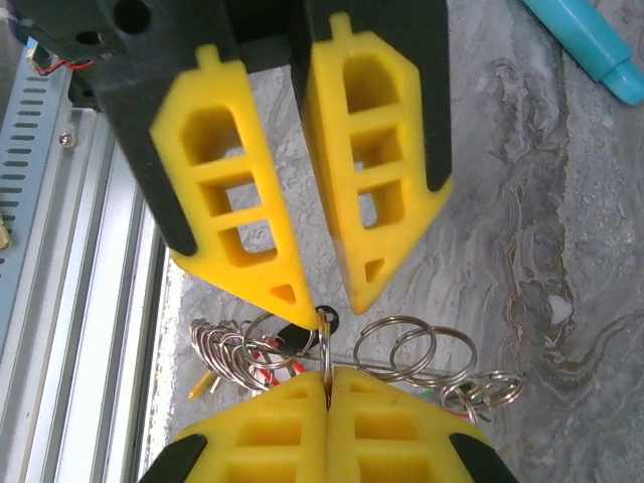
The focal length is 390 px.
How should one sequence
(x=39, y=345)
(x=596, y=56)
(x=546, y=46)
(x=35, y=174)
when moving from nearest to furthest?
(x=39, y=345) → (x=35, y=174) → (x=596, y=56) → (x=546, y=46)

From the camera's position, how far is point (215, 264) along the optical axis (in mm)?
83

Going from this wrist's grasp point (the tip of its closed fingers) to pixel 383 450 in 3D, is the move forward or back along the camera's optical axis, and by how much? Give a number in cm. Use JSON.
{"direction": "back", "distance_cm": 3.4}

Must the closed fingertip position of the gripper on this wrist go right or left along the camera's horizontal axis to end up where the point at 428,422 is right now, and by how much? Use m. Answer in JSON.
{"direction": "right", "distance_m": 0.017}

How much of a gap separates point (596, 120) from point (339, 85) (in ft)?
1.202

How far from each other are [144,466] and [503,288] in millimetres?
276

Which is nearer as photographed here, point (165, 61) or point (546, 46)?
point (165, 61)

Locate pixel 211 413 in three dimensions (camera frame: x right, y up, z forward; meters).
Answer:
(-0.074, -0.113, 0.258)

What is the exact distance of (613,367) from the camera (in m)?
0.282

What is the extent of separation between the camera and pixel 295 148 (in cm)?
31.6

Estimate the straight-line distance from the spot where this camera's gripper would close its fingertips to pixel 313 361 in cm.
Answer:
17.5

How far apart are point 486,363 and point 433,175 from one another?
237 mm

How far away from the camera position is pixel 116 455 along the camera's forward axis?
0.248m

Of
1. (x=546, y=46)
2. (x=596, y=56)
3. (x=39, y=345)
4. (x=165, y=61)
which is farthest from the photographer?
(x=546, y=46)

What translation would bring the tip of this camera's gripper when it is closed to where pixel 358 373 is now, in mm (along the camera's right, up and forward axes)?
(7, 6, -6)

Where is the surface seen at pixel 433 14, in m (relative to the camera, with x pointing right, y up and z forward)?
(0.020, 0.042, 0.072)

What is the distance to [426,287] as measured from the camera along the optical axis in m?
0.291

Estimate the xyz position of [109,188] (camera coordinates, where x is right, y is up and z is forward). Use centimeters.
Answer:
(-16.4, 4.1, 29.8)

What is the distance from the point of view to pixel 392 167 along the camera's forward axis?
0.269ft

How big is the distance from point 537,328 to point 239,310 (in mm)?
218

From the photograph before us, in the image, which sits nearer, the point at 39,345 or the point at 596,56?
the point at 39,345

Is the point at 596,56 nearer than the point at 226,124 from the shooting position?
No

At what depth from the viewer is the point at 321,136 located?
0.081m

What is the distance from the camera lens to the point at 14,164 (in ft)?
0.981

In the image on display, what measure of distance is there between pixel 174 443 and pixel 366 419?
0.033 m

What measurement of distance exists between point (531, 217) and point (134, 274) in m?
0.307

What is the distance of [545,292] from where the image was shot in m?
0.295
